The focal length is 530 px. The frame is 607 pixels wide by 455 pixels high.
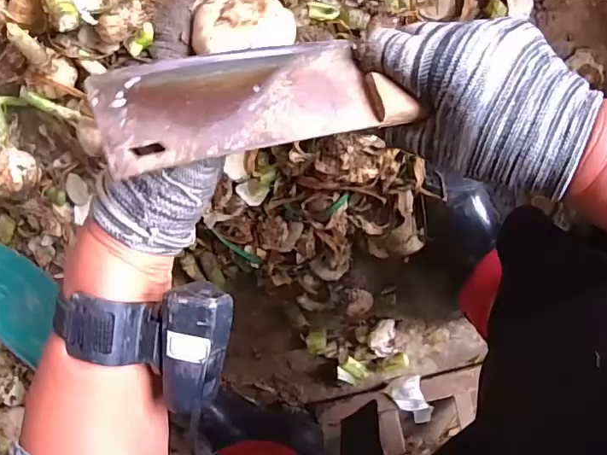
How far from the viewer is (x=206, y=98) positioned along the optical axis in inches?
9.03

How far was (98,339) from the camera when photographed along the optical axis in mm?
253

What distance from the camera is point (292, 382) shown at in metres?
0.652

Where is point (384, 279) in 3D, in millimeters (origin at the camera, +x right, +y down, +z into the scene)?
(89, 57, 569)

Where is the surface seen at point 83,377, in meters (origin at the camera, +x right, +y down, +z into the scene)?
(-0.120, 0.081, 0.260)

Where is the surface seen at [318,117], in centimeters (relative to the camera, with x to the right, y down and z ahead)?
(0.7, -5.2, 24.5)

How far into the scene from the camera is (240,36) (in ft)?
0.802

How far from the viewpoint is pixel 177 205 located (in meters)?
0.252

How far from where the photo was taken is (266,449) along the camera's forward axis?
1.891 feet

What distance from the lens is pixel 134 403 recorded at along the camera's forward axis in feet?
0.905

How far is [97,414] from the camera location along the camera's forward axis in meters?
0.261

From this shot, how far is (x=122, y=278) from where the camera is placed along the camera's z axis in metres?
0.261
